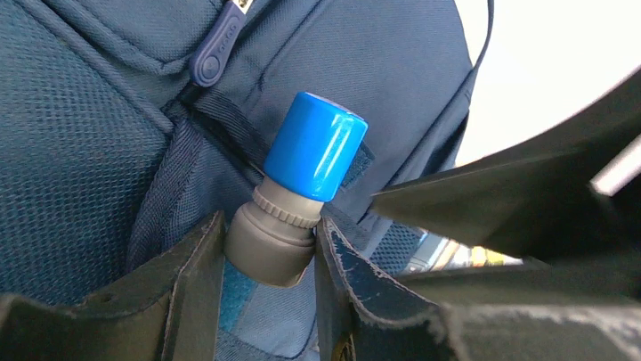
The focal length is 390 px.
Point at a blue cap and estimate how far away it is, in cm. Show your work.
Pixel: (314, 147)
Endpoints: (294, 192), (335, 104)
Size in pixels = √((335 - 294)² + (192 - 104)²) = 97 px
Actual size ≈ 3.2 cm
Depth = focal length × actual size / size in pixels = 390 × 3.2 / 97 = 12.9 cm
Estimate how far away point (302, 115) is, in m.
0.126
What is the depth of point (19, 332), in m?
0.037
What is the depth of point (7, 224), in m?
0.097
